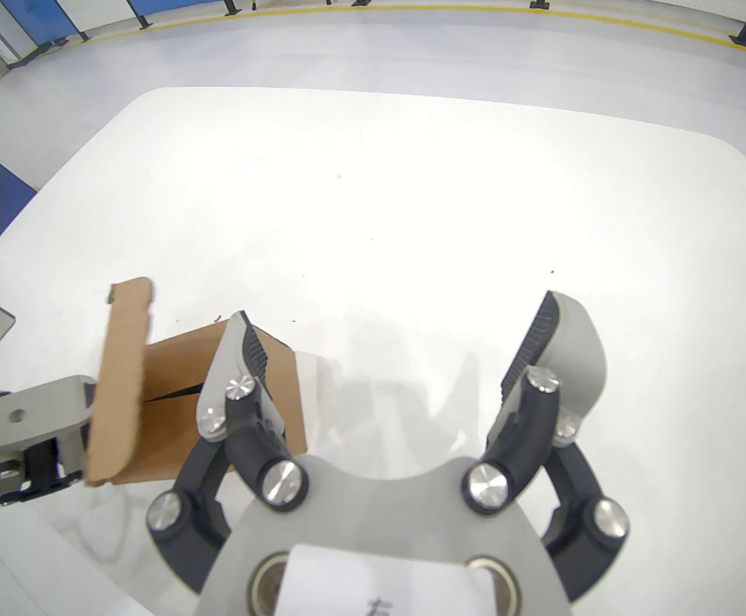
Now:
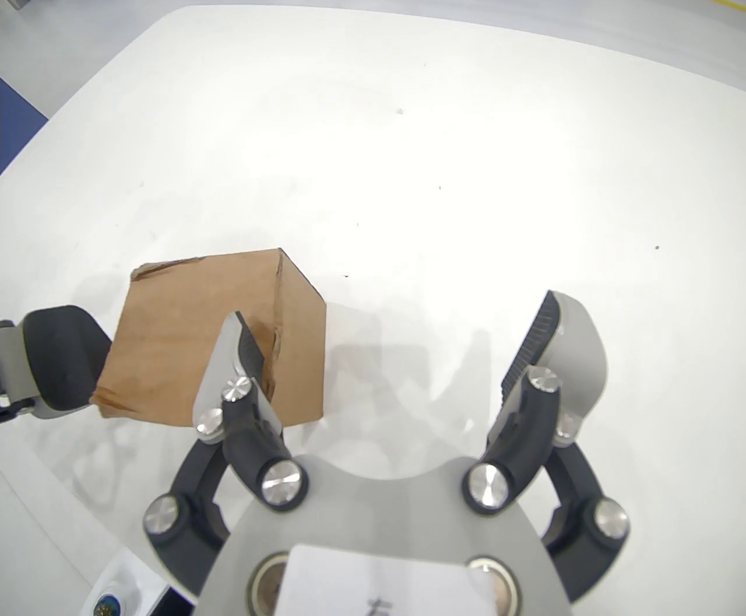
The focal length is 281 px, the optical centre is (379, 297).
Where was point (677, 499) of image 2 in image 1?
hidden
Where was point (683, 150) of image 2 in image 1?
[574, 185]
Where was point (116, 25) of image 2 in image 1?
[96, 93]
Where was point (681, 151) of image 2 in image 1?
[572, 187]
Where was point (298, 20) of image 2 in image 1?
[253, 101]
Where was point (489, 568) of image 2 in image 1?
on the gripper
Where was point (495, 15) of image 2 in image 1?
[444, 66]
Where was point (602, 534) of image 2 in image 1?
on the gripper
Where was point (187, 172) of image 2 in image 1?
[159, 241]
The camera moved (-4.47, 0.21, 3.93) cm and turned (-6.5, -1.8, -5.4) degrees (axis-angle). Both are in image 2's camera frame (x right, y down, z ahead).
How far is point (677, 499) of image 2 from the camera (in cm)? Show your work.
In image 1: hidden, so can't triangulate
Depth ≈ 14.8 cm
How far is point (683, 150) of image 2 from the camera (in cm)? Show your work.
In image 1: (574, 185)
Lens distortion: too large to triangulate
Depth ≈ 23.5 cm
